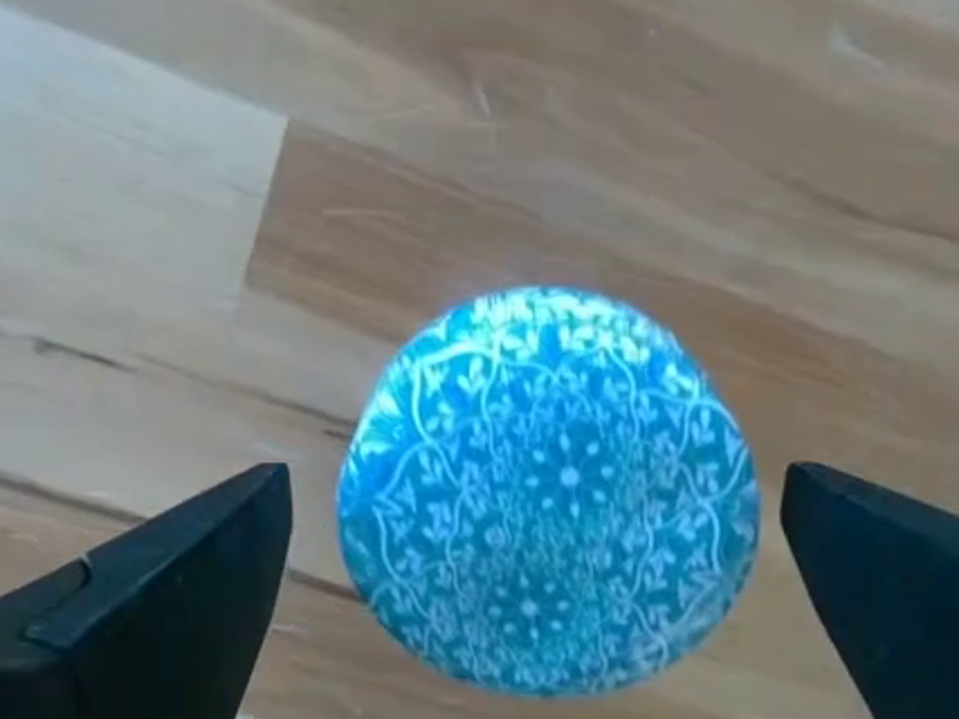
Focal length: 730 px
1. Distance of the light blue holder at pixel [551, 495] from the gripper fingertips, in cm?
0.9 centimeters
